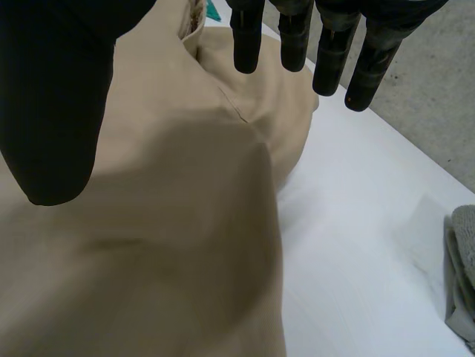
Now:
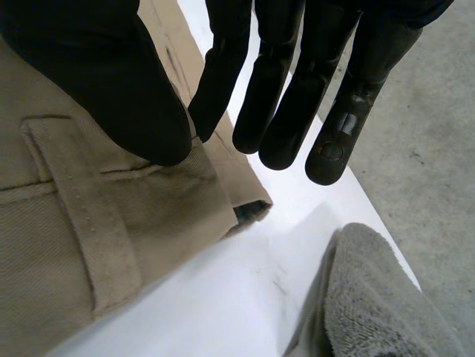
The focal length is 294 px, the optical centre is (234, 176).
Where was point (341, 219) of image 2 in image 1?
[446, 206]
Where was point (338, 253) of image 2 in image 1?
[458, 233]
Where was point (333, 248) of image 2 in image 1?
[450, 230]
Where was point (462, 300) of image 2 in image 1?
out of view
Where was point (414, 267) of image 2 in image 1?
out of view
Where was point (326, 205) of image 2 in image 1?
[427, 197]
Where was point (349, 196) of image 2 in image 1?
[444, 186]
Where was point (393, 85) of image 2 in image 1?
[454, 75]
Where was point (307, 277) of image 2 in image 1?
[438, 258]
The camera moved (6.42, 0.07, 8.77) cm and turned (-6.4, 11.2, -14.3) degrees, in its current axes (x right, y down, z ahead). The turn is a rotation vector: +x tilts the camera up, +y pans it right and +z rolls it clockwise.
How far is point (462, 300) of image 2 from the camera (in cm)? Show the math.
Match in image 1: out of view, so can't triangulate
Depth ≈ 51.8 cm
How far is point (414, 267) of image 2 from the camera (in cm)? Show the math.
Match in image 1: out of view, so can't triangulate
Depth ≈ 54.9 cm
